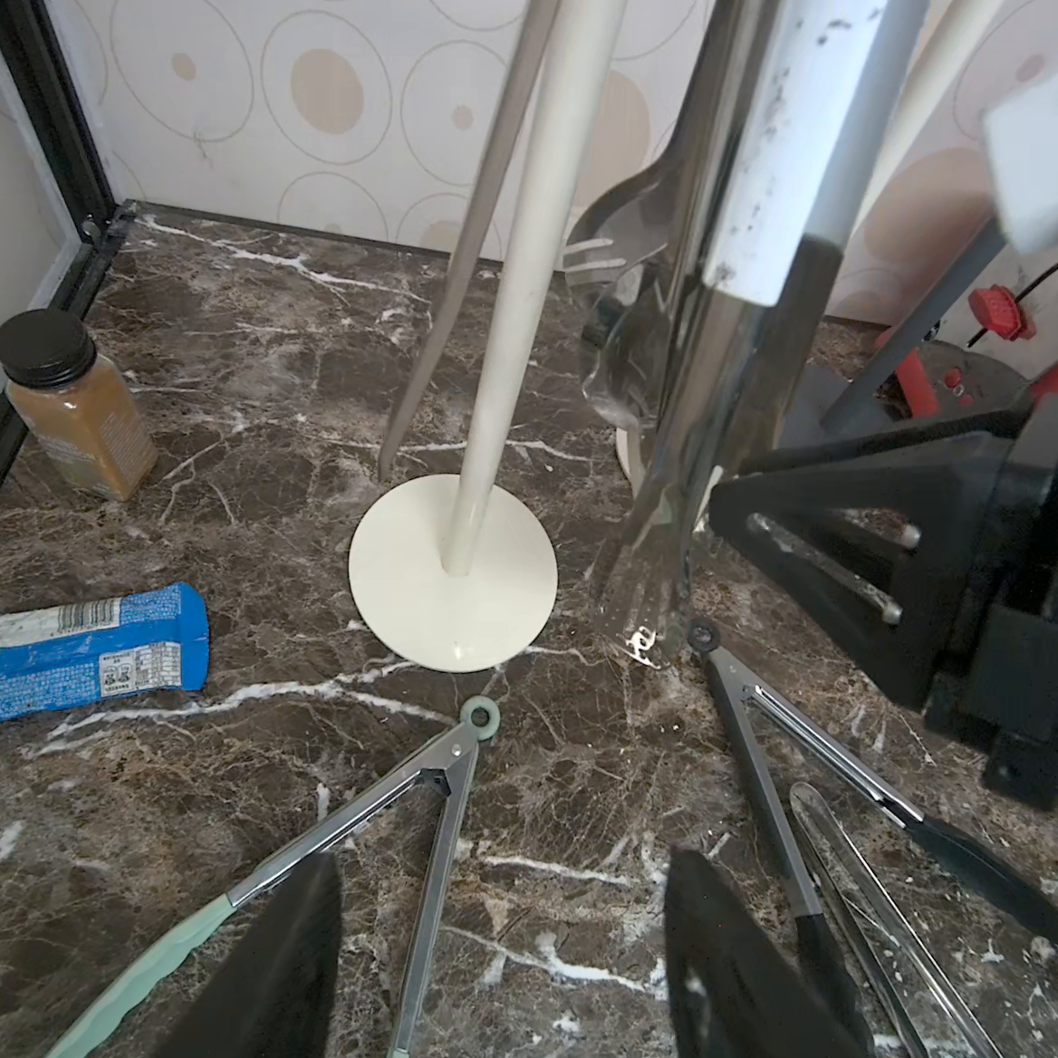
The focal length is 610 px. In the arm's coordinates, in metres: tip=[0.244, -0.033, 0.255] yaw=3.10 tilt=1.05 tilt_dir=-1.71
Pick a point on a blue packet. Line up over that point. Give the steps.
Blue packet: pixel (75, 654)
Spot straight below the gripper: (419, 938)
Error right in the picture ≈ -0.192 m
Error up in the picture ≈ 0.123 m
Picture right, in the arm's axes = (cos(yaw), sin(yaw)) = (cos(3.10), sin(3.10)) = (-0.999, 0.042)
Picture up, in the arm's axes = (-sin(yaw), cos(yaw)) = (-0.042, -0.999)
Move = error right * picture right + error up * picture up = -0.192 * (-0.999, 0.042) + 0.123 * (-0.042, -0.999) = (0.187, -0.131) m
Target = tip + move = (0.244, -0.033) + (0.187, -0.131) = (0.431, -0.164) m
Length of the move = sqrt(0.187^2 + (-0.131)^2) = 0.228 m
Lined up to begin with (within 0.02 m)? 0.228 >= 0.02, so no
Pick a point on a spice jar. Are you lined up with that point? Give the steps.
Spice jar: pixel (69, 394)
Spot straight below the gripper: (419, 938)
Error right in the picture ≈ -0.204 m
Error up in the picture ≈ 0.229 m
Picture right, in the arm's axes = (cos(yaw), sin(yaw)) = (cos(3.10), sin(3.10)) = (-0.999, 0.042)
Picture up, in the arm's axes = (-sin(yaw), cos(yaw)) = (-0.042, -0.999)
Move = error right * picture right + error up * picture up = -0.204 * (-0.999, 0.042) + 0.229 * (-0.042, -0.999) = (0.194, -0.237) m
Target = tip + move = (0.244, -0.033) + (0.194, -0.237) = (0.438, -0.270) m
Length of the move = sqrt(0.194^2 + (-0.237)^2) = 0.306 m
Lined up (within 0.02 m)? 0.306 >= 0.02, so no
